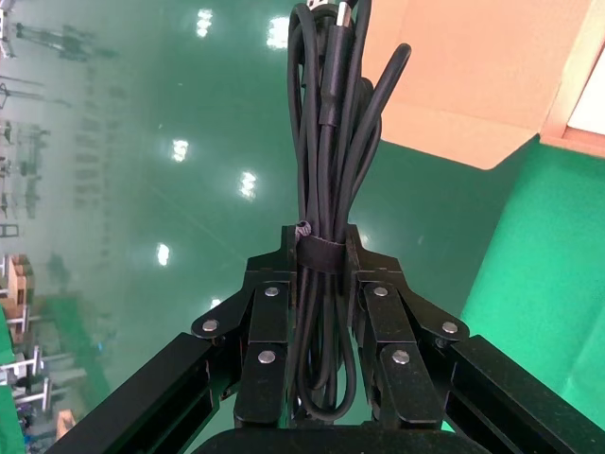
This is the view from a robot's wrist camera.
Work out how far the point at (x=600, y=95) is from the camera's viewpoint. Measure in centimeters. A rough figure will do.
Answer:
36 cm
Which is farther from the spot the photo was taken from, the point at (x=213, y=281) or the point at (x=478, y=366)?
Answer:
The point at (x=213, y=281)
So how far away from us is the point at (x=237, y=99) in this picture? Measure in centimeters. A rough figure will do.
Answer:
70 cm
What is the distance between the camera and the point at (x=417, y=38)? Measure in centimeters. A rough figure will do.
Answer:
44 cm
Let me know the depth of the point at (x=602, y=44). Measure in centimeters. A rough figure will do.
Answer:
36 cm
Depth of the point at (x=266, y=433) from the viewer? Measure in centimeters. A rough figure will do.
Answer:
7 cm
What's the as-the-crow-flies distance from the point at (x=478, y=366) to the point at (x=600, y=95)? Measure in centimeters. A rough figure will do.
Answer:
38 cm
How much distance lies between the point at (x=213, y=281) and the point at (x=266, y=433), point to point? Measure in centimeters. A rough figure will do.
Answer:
75 cm
